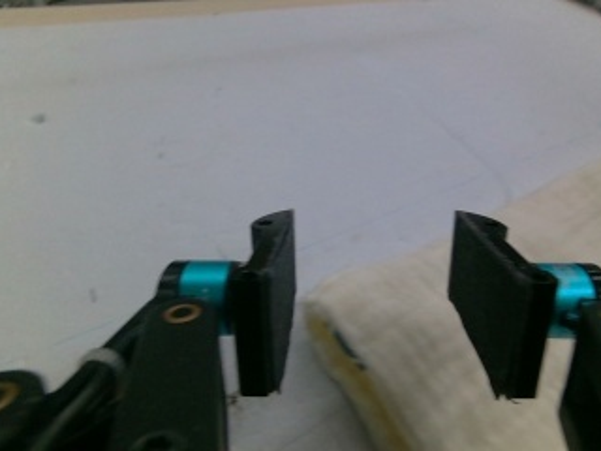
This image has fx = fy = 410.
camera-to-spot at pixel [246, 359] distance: 0.08m
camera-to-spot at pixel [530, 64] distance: 0.30m
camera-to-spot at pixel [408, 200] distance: 0.18m
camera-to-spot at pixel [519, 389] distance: 0.07m
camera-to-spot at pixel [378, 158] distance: 0.20m
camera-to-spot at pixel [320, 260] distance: 0.16m
